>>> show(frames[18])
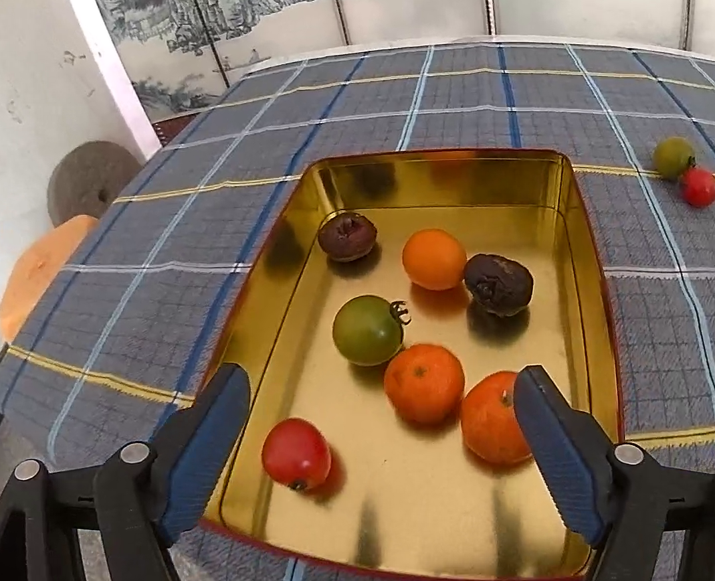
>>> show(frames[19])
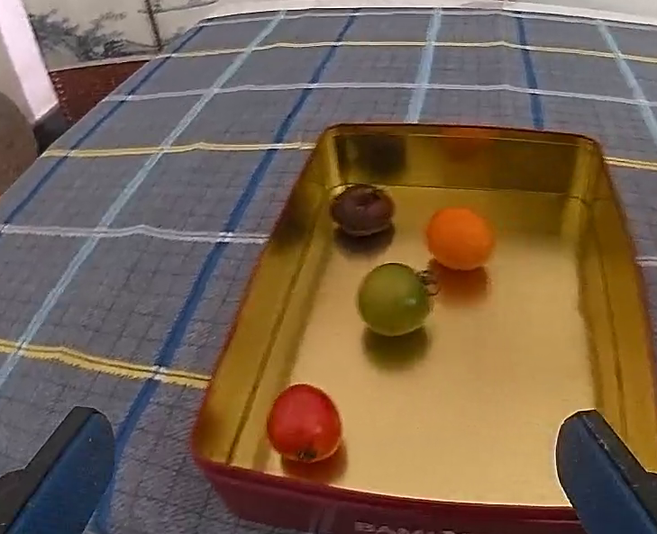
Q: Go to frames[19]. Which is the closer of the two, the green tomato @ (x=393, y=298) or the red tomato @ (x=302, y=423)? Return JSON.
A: {"result": "red tomato"}
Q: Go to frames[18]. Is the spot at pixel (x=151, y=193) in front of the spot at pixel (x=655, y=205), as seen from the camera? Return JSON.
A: {"result": false}
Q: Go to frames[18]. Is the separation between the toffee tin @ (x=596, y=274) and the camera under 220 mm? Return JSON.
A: {"result": true}
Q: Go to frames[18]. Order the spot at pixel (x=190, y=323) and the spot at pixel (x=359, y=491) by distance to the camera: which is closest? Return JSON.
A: {"result": "spot at pixel (x=359, y=491)"}
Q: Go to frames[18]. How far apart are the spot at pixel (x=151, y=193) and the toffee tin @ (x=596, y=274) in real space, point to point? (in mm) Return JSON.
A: {"result_mm": 438}
